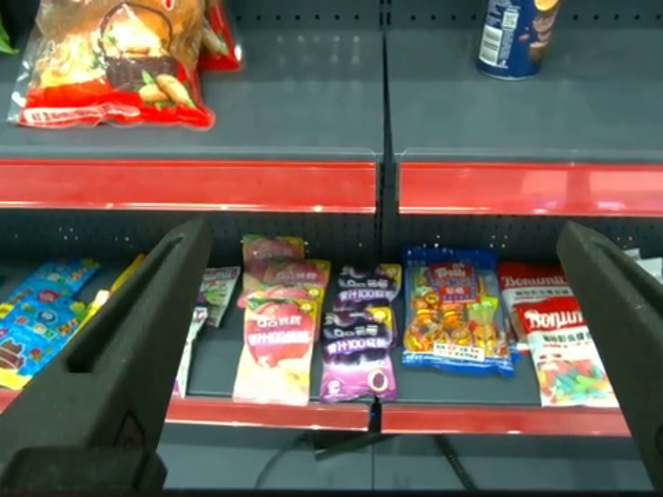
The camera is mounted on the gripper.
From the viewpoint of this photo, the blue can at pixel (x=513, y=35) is 0.421 m away.
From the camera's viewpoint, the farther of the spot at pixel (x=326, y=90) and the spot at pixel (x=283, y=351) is the spot at pixel (x=283, y=351).
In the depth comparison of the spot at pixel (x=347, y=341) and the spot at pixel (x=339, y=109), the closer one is the spot at pixel (x=339, y=109).
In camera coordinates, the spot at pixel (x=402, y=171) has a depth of 0.349 m.
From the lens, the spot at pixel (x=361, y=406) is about 0.622 m away.
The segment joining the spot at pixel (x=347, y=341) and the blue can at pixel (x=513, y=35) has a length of 0.451 m.
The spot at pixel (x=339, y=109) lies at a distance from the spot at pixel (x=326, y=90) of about 0.043 m.
